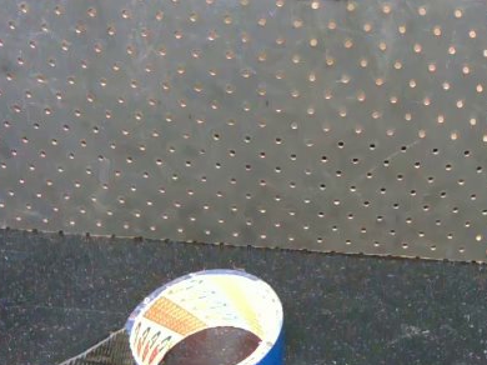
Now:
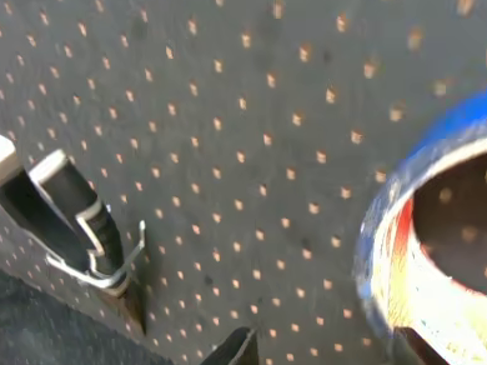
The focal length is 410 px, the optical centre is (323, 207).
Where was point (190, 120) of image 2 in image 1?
out of view
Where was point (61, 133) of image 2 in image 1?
out of view
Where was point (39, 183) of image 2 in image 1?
out of view
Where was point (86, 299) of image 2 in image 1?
out of view
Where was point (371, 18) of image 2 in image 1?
out of view
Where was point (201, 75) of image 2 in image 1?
out of view
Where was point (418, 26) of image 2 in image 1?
out of view
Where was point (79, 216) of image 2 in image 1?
out of view
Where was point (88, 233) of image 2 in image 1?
out of view
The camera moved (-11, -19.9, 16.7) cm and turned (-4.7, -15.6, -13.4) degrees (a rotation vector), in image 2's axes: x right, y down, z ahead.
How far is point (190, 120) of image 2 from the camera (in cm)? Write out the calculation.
Match in image 1: out of view, so can't triangulate
Depth: about 19.5 cm
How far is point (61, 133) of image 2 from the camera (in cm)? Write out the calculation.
Match in image 1: out of view, so can't triangulate
Depth: about 23.4 cm
